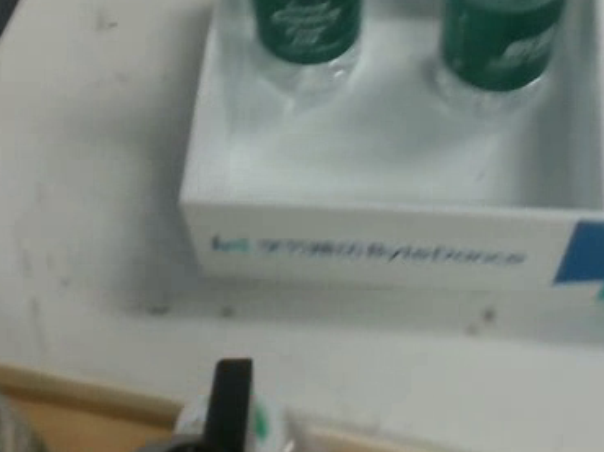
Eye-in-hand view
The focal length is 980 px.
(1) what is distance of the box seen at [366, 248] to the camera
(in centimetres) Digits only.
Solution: 47.6
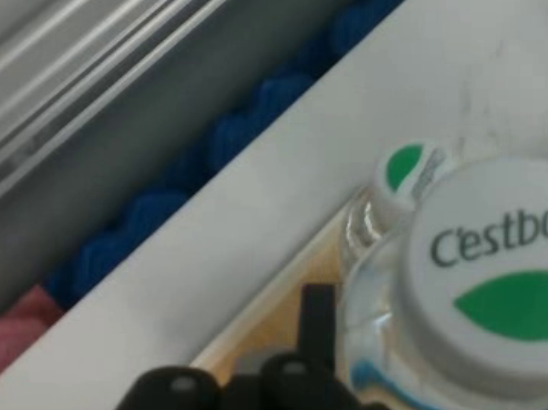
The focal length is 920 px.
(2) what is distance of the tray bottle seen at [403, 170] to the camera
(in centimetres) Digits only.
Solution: 32.6
